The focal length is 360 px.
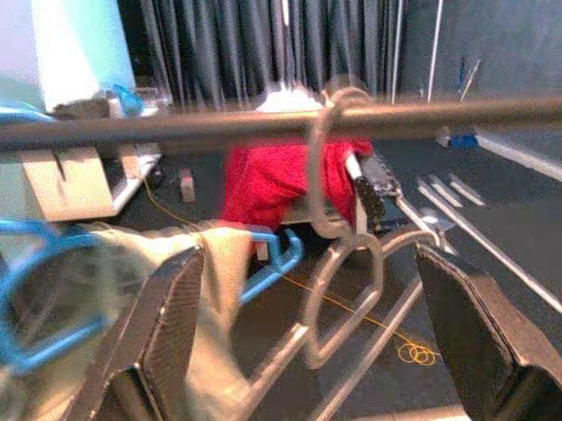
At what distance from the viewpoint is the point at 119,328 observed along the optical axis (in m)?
0.076

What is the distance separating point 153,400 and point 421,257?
8.1 centimetres

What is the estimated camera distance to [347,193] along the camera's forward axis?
4.005 feet

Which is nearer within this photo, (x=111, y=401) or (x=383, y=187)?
(x=111, y=401)

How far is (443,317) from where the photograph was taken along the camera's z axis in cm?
9.4

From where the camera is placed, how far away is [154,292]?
0.273 feet

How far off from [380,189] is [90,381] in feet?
4.043

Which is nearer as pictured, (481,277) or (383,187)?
(481,277)

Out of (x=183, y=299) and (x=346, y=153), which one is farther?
(x=346, y=153)

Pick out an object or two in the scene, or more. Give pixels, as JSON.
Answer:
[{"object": "grey hanger", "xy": [378, 267]}]

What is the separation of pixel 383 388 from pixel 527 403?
1006 millimetres

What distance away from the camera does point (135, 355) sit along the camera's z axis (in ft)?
0.223

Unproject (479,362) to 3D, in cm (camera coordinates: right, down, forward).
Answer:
(4.3, 3.4, 7.6)

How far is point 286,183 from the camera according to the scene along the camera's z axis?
1221mm

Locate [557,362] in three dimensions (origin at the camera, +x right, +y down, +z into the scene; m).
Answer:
(0.050, 0.029, 0.064)

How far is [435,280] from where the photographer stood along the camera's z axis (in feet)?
0.321

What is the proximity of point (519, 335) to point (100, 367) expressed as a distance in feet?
0.273

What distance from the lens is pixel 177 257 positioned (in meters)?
0.096
